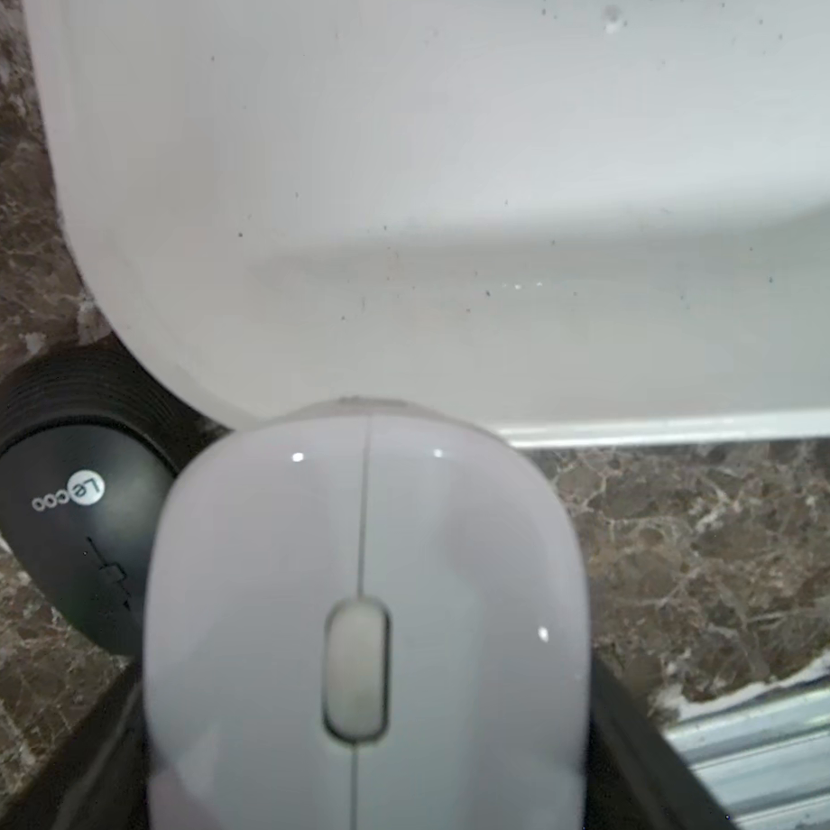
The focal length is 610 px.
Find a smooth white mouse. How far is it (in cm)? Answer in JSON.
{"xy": [431, 519], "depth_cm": 7.3}
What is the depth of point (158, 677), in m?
0.073
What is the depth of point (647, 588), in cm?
20.9
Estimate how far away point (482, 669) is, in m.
0.071
